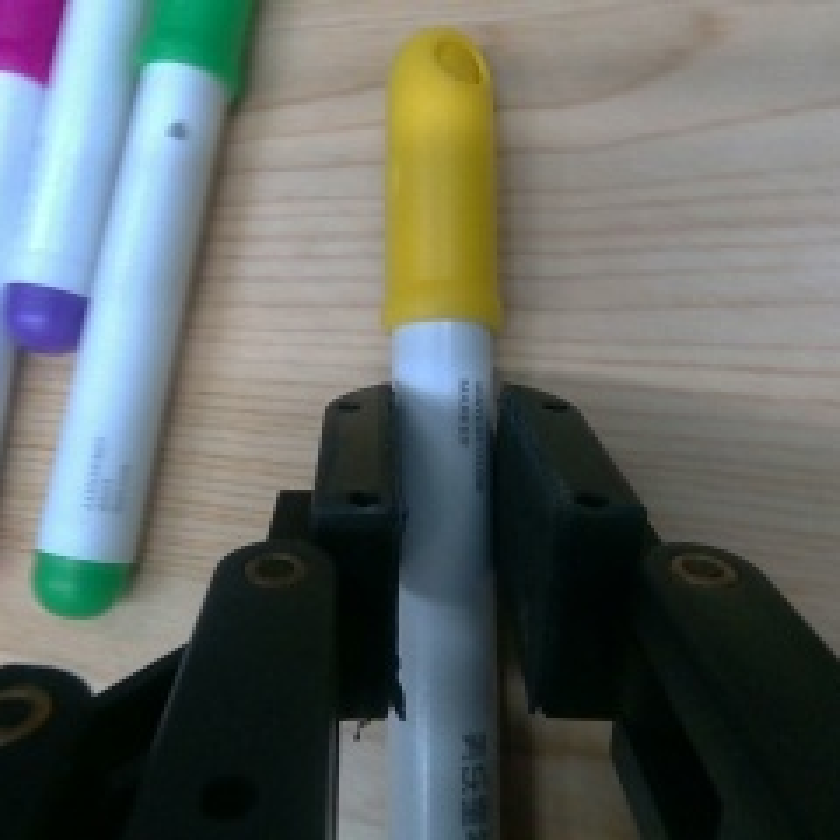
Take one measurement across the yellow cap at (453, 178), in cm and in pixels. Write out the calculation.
Real span ≈ 1.4 cm
Endpoints: (386, 178), (495, 178)
Span in pixels = 495 - 386 = 109 px
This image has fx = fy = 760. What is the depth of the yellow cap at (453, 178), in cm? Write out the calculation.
Distance from the camera = focal length * real span / span in pixels = 760 * 1.4 / 109 = 9.8 cm
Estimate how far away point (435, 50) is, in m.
0.097
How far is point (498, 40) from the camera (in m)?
0.125
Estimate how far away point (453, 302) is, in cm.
9.2
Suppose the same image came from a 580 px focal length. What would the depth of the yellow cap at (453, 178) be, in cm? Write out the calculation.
Distance from the camera = focal length * real span / span in pixels = 580 * 1.4 / 109 = 7.4 cm
